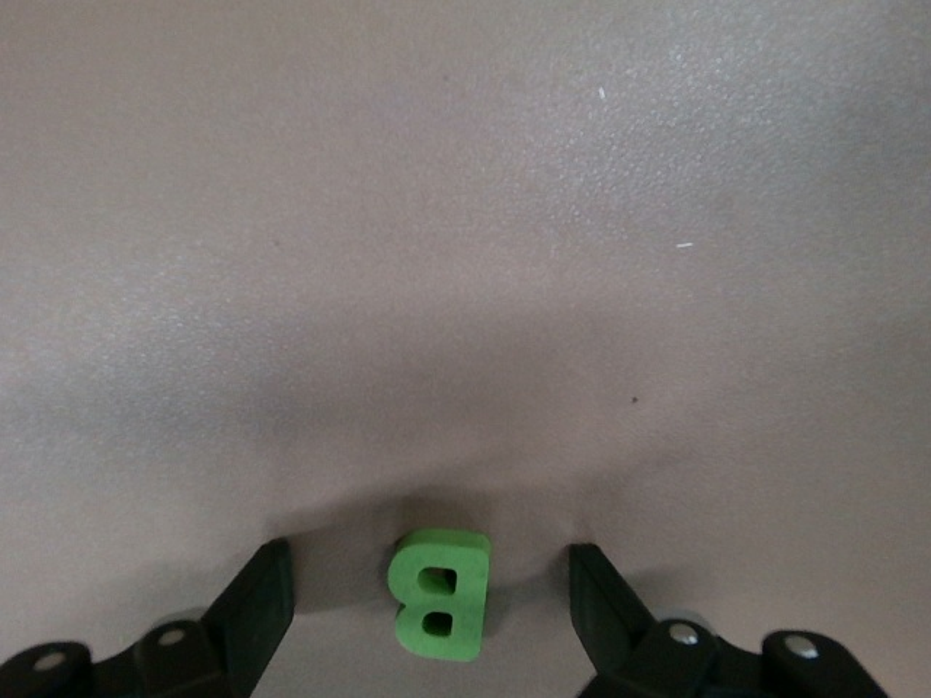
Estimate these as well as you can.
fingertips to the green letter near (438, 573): 20 millimetres.
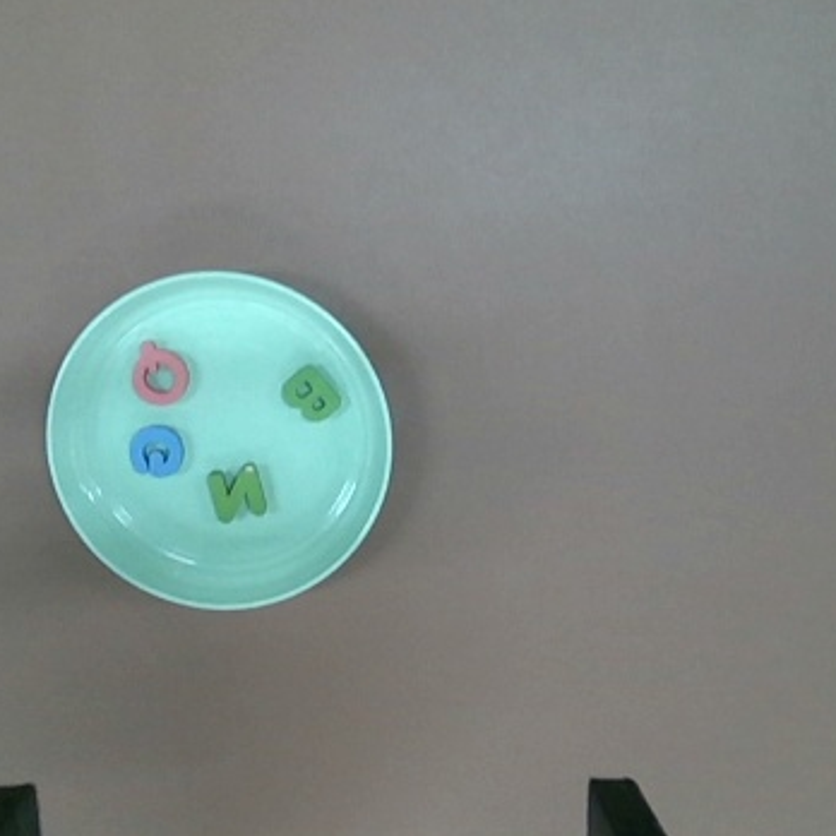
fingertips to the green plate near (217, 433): 406 millimetres.
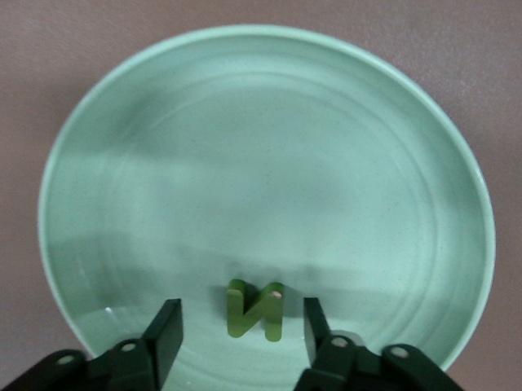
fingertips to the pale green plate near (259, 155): 82 millimetres.
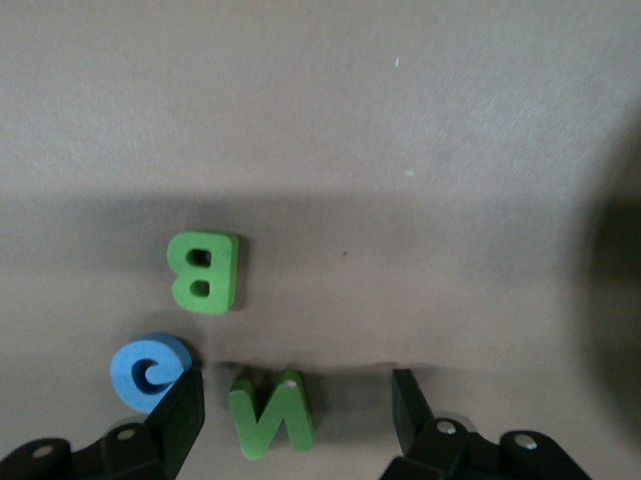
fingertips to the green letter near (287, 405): 14 millimetres.
